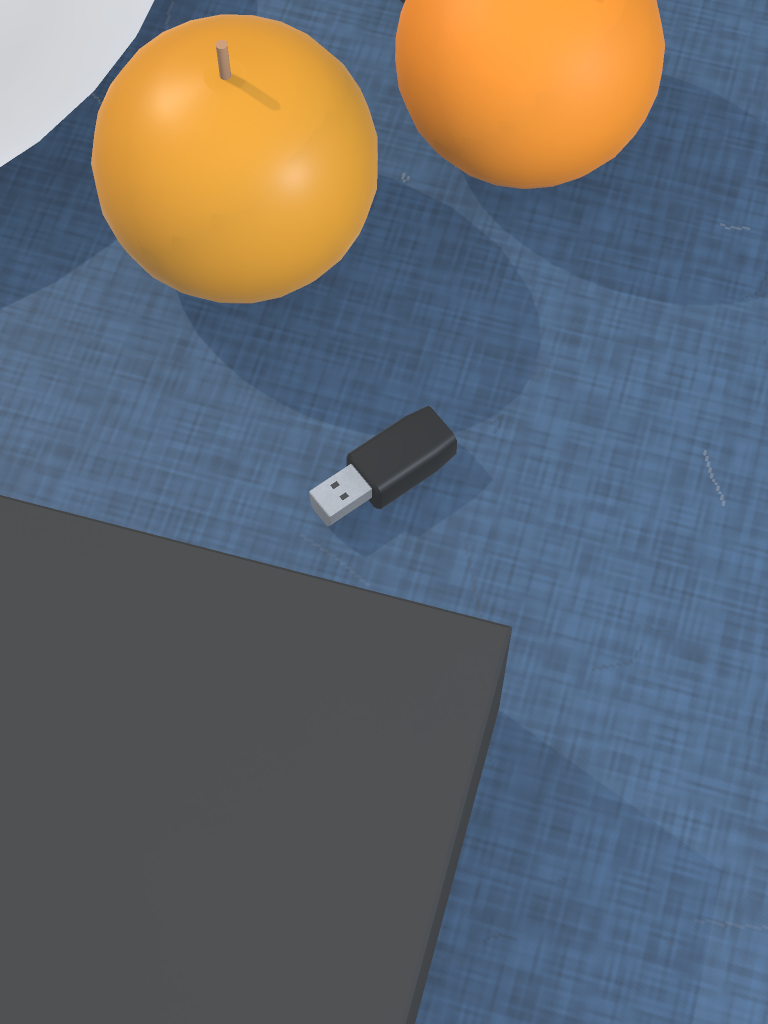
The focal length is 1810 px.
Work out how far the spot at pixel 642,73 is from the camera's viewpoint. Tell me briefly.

About 0.418 meters from the camera.

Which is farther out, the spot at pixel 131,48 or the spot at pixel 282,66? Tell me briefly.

The spot at pixel 131,48.

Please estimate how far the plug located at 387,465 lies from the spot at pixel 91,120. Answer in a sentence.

I'd say 0.131 meters.

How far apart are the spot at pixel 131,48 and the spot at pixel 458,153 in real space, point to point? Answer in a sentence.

I get 0.103 meters.

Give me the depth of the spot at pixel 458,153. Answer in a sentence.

It's about 0.427 meters away.

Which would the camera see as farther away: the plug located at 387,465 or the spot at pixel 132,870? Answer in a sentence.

That would be the plug located at 387,465.

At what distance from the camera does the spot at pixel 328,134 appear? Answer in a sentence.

It's about 0.398 meters away.

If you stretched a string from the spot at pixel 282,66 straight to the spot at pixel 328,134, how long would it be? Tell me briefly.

Just about 0.018 meters.

